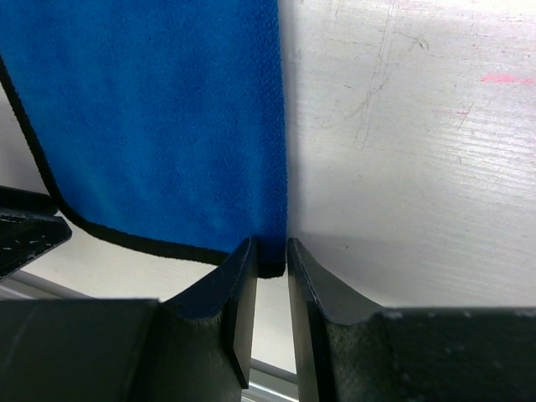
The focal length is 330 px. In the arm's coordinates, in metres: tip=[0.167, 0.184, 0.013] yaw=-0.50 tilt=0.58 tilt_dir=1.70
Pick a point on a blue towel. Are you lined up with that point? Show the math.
Blue towel: at (147, 100)
Spot straight below the gripper: (271, 245)
Offset right in the picture ≈ -0.053 m
Offset up in the picture ≈ 0.061 m
Picture right, in the arm's axes = (cos(yaw), sin(yaw)) = (cos(-0.50), sin(-0.50)) = (0.878, -0.479)
Picture up, in the arm's axes = (-sin(yaw), cos(yaw)) = (0.479, 0.878)
Move = offset right × picture right + offset up × picture up = -0.053 × (0.878, -0.479) + 0.061 × (0.479, 0.878) = (-0.017, 0.079) m
Target = tip + move = (0.167, 0.184) + (-0.017, 0.079) = (0.150, 0.263) m
Distance to move = √((-0.017)² + 0.079²) = 0.081 m
Lined up (within 0.02 m)? 0.081 ≥ 0.02, so no
